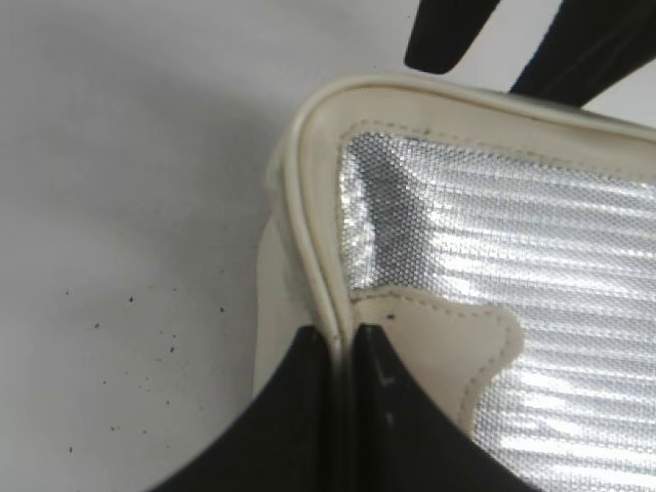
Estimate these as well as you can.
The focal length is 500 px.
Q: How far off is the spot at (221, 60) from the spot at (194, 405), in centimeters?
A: Somewhere around 17.4 cm.
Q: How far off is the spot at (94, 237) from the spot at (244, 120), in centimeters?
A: Somewhere around 9.4 cm.
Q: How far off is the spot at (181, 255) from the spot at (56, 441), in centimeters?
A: Somewhere around 9.7 cm.
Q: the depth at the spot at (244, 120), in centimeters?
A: The spot at (244, 120) sits about 26.4 cm away.
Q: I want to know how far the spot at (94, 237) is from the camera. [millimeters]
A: The depth is 245 mm.
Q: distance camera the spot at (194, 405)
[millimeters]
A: Looks like 235 mm.
